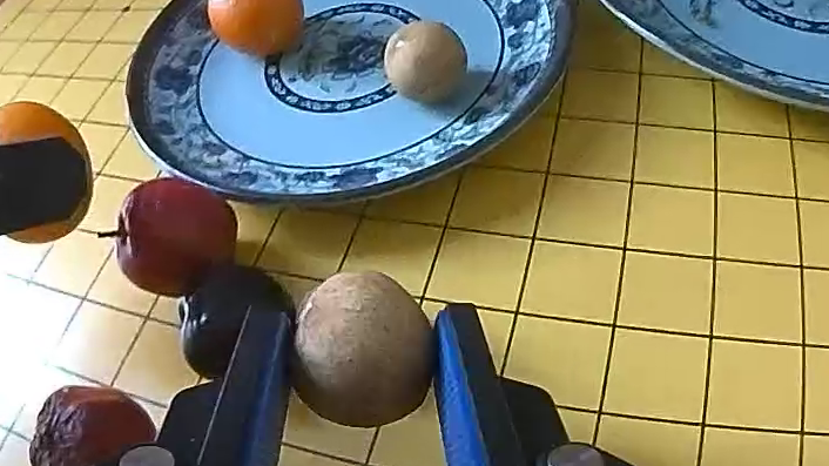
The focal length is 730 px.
Q1. Teleop here, how wide is the red fruit seen at x=177, y=229 so I can set the jaws (centimeters)?
A1. 3.0cm.

Q2. Quick one: depth of the blue-patterned plate seen at x=302, y=128 (centimeters)?
A2. 21.9cm.

